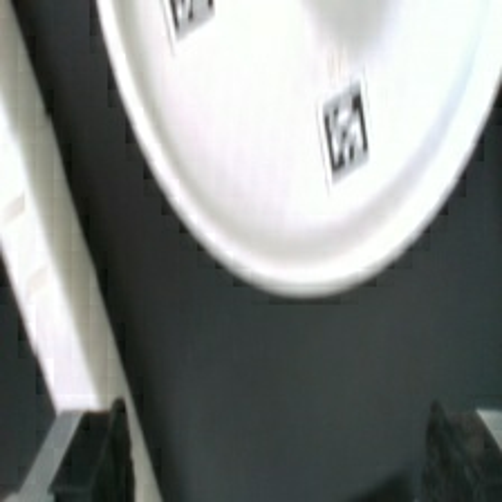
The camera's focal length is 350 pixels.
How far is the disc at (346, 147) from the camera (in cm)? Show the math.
True span ≈ 16.0 cm
Edges: (144, 147), (471, 147)
Span in pixels = 471 − 144 = 327 px
Distance from the camera = focal length × true span ÷ span in pixels = 350 × 16.0 ÷ 327 = 17.1 cm
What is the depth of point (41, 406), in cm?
20.3
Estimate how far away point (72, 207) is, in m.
0.184
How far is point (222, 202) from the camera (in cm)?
18.4
